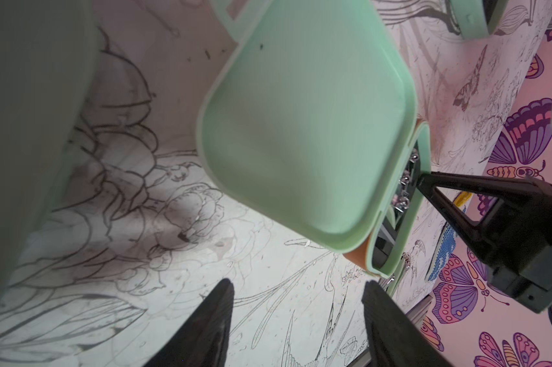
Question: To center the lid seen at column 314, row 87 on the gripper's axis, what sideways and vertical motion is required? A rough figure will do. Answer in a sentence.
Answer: Aligning the claw with the lid seen at column 314, row 87 in gripper coordinates takes 1 centimeter to the right and 7 centimeters up.

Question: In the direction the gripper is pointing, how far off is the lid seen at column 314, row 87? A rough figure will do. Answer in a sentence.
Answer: Only counting the approach direction, the lid seen at column 314, row 87 is forward of the fingertip plane by 5 centimeters.

